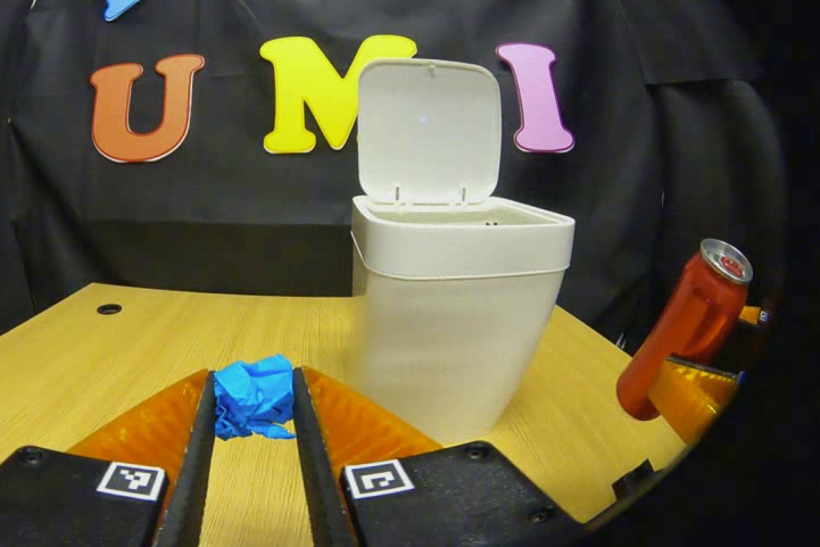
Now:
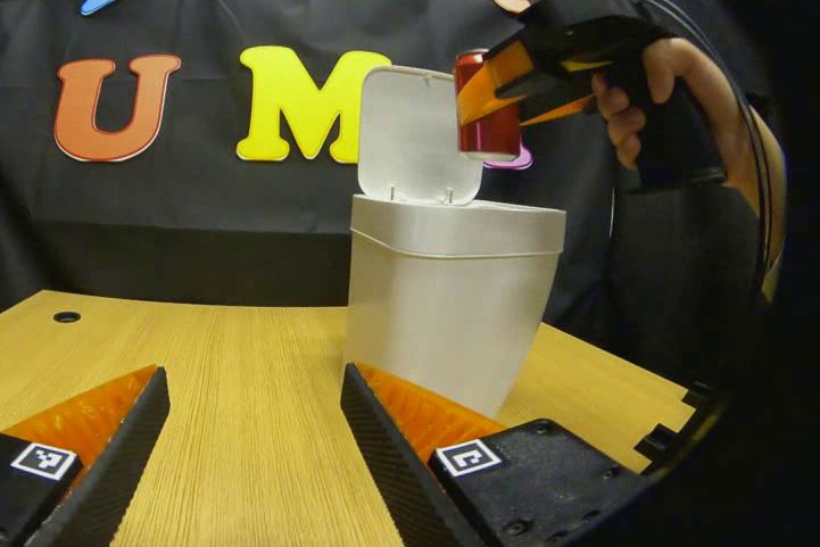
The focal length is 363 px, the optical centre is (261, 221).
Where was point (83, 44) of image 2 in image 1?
[111, 50]
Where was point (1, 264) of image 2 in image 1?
[55, 260]
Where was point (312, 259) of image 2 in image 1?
[342, 249]
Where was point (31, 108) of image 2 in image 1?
[69, 115]
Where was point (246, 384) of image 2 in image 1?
hidden
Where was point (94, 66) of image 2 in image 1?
[123, 70]
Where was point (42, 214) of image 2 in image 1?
[88, 213]
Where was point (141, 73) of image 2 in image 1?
[167, 74]
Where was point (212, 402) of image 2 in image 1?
hidden
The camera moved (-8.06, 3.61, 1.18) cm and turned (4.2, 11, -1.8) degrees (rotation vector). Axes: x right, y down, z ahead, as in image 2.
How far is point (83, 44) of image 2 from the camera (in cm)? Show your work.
Match in image 1: (111, 50)
Lens distortion: too large to triangulate
Depth by eye: about 69.6 cm
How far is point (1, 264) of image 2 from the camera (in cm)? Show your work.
Match in image 1: (55, 260)
Lens distortion: too large to triangulate
Depth by eye: about 70.3 cm
